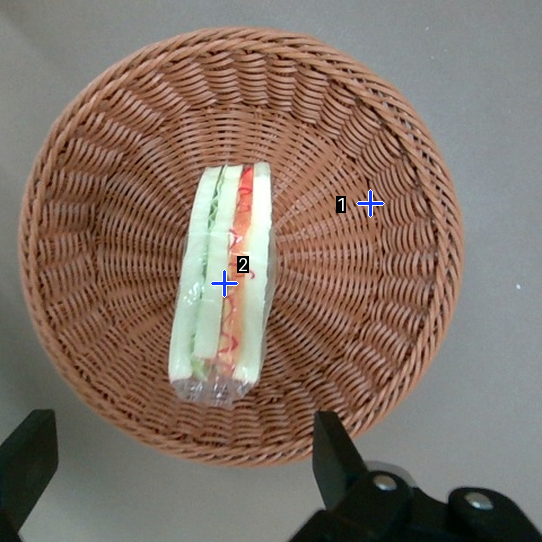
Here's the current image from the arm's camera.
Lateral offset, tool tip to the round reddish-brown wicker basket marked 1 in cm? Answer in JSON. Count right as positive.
{"right_cm": 11.9}
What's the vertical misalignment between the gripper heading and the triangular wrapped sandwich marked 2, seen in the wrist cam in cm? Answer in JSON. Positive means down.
{"down_cm": -3.5}
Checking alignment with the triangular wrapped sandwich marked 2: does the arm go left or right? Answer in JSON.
{"result": "right"}
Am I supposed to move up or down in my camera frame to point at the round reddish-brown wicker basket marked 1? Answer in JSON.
{"result": "up"}
